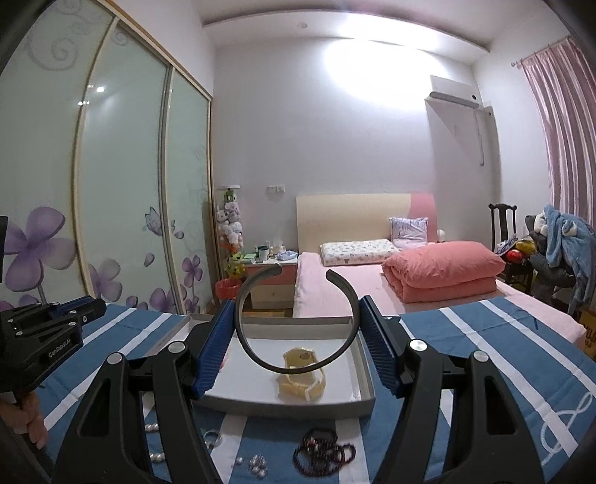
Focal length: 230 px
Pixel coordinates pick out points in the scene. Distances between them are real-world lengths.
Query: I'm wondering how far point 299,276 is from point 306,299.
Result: ~45 cm
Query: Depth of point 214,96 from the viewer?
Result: ~213 cm
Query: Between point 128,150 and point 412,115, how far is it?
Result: ~267 cm
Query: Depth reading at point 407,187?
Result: ~218 cm
